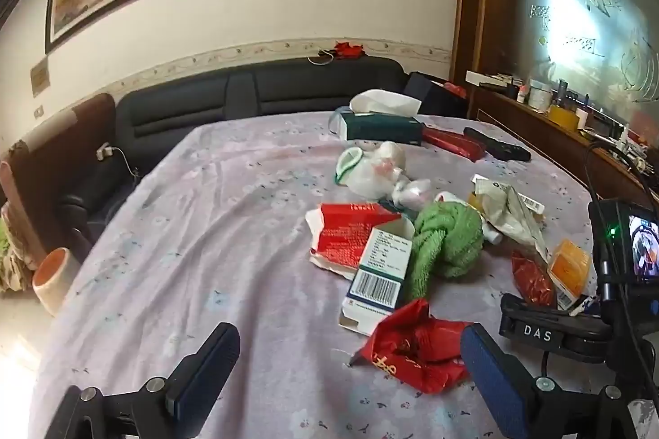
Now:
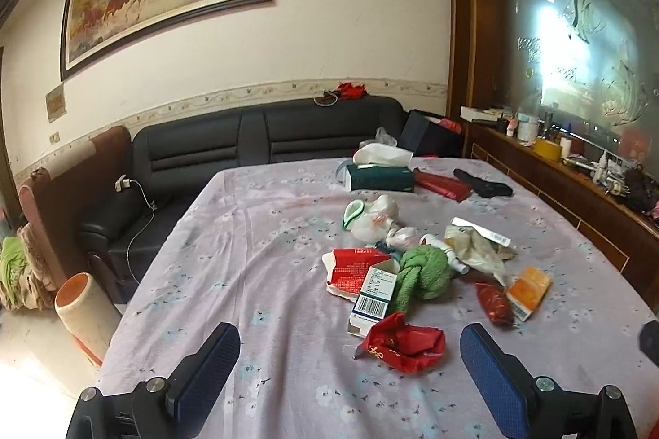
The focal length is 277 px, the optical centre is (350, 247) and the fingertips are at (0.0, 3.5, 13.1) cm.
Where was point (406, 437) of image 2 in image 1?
out of view
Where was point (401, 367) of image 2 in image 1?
[422, 385]
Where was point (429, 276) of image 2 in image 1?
[458, 244]
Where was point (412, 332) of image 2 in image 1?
[439, 329]
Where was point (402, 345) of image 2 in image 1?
[422, 350]
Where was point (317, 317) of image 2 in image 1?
[295, 300]
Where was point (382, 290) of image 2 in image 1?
[391, 262]
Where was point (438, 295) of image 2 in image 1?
[466, 272]
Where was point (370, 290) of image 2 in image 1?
[373, 263]
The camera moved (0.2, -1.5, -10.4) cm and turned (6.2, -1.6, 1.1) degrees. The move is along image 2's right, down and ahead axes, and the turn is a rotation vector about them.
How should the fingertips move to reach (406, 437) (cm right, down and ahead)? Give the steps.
In image 1: out of view, so can't triangulate
Depth ≈ 20.3 cm
Right of the camera ≈ 5.0 cm
Down from the camera ≈ 17.2 cm
From the fingertips = (right, down, depth) − fingertips = (5.0, 17.2, 20.3) − (0.0, 3.5, 13.1) = (5.0, 13.7, 7.2) cm
Would closing now pinch that exact spot? no
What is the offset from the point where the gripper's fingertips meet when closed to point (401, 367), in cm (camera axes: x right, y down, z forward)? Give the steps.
In image 1: (422, 385)
Lens distortion: large, but it mostly cancels out here
Without the rotation = (422, 385) rotated by (-6.2, 1.6, -1.1) degrees = (438, 424)
Disparity in y = 424 − 367 = 57 px
Pixels from centre = 424 − 247 = 177 px
Depth = (focal length × move down − pixels from centre × move ahead) ÷ disparity = (277 × (-1.5) − 177 × (-10.4)) ÷ 57 = (-415.5 − (-1840.8)) ÷ 57 = 1425.3 ÷ 57 = 25.0 cm
Right of the camera ≈ 5.0 cm
Down from the camera ≈ 11.8 cm
From the fingertips = (right, down, depth) − fingertips = (5.0, 11.8, 25.0) − (0.0, 3.5, 13.1) = (5.0, 8.3, 11.9) cm
Would closing now pinch that exact spot? no
